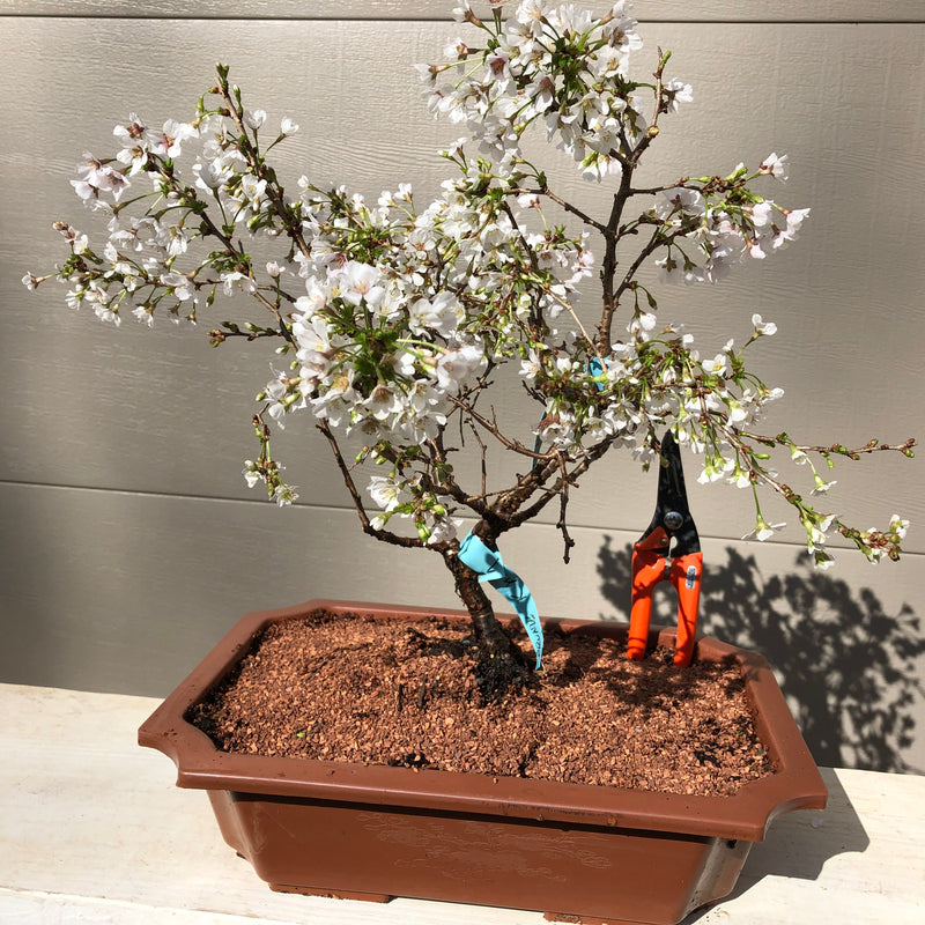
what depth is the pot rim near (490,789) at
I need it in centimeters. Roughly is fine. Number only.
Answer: 89
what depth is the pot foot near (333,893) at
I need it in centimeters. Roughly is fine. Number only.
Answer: 96
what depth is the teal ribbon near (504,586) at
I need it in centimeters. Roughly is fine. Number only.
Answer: 98
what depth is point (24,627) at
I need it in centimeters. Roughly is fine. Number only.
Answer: 134
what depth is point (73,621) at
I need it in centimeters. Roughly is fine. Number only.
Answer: 133
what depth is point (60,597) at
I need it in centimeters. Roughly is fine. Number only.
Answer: 132
